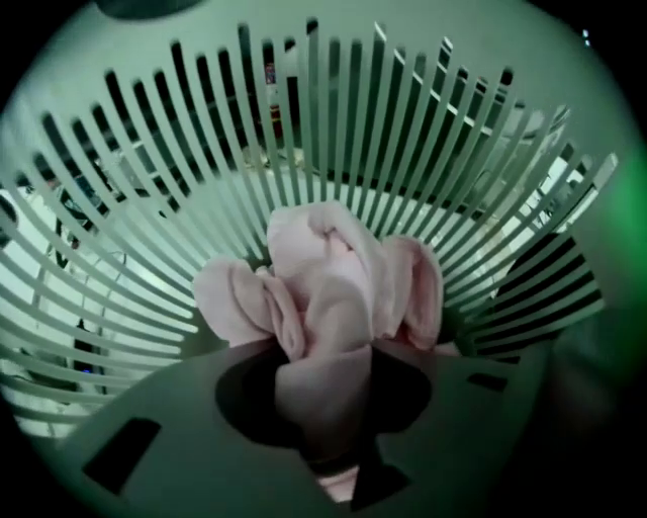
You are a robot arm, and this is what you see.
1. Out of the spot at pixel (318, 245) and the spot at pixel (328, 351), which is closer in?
The spot at pixel (328, 351)
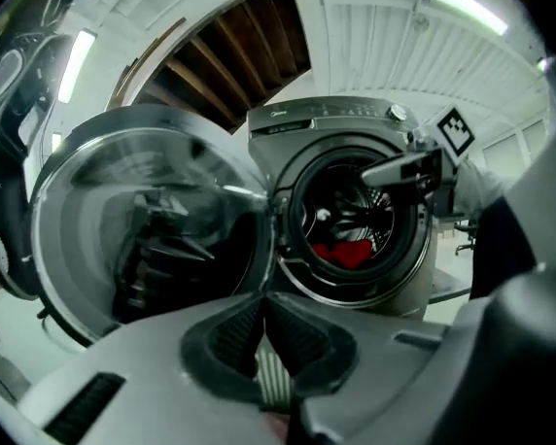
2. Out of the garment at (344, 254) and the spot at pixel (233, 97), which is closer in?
The garment at (344, 254)
